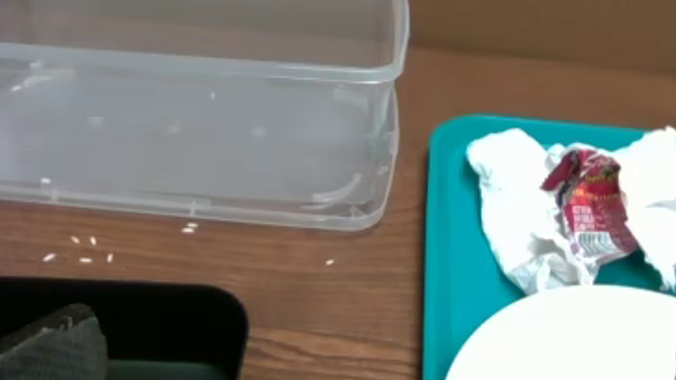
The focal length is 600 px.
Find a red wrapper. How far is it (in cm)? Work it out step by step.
Position in the image: (584, 178)
Endpoints: (563, 220), (620, 191)
Apparent span = √((620 − 563)² + (220 − 191)²) = 64 px
Actual span ≈ 3.9 cm
Depth = focal length × actual span / apparent span = 600 × 3.9 / 64 = 36.6 cm
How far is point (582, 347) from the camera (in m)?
0.29
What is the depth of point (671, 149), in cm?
37.5
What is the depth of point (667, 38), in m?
0.60
